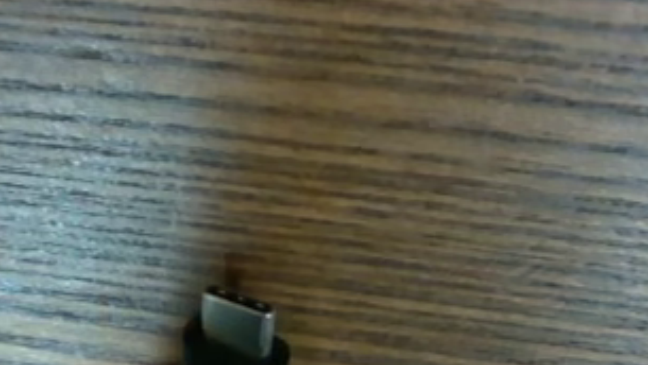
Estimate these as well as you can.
In this image, the depth of the spot at pixel x=228, y=291 is roughly 0.08 m.
In this image, the depth of the spot at pixel x=243, y=321 is roughly 0.08 m.
In this image, the depth of the spot at pixel x=134, y=336 is roughly 0.08 m.
In this image, the depth of the spot at pixel x=455, y=245 is roughly 0.07 m.
In this image, the depth of the spot at pixel x=304, y=349 is roughly 0.08 m.
In this image, the depth of the spot at pixel x=432, y=270 is roughly 0.08 m.
By my estimate, the spot at pixel x=476, y=77 is 0.07 m from the camera.
